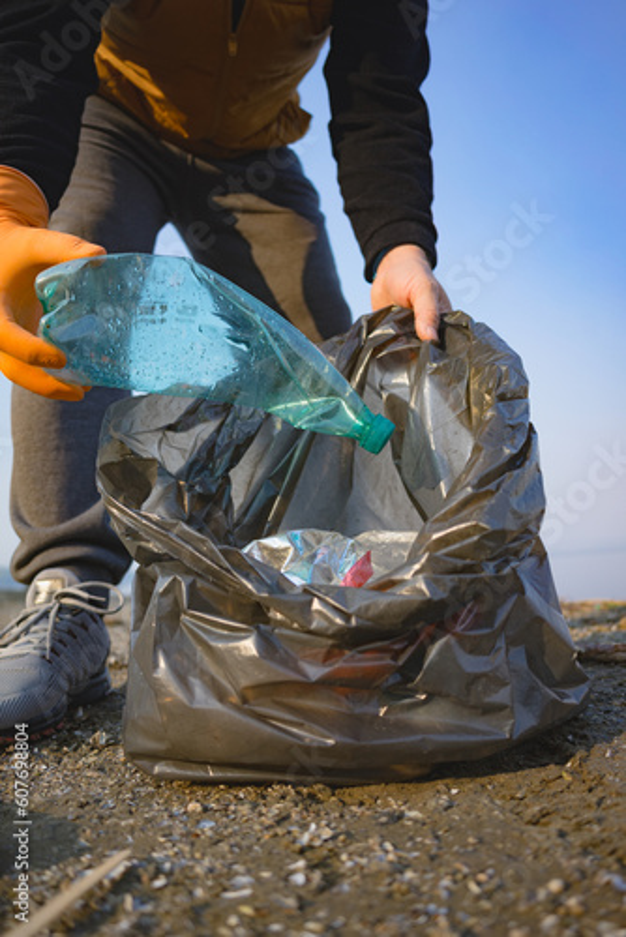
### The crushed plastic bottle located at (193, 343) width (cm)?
That'd be about 10.7 centimeters.

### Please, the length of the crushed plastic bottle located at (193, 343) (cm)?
It's about 32.9 centimeters long.

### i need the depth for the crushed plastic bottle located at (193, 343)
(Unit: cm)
Approximately 77.8 centimeters.

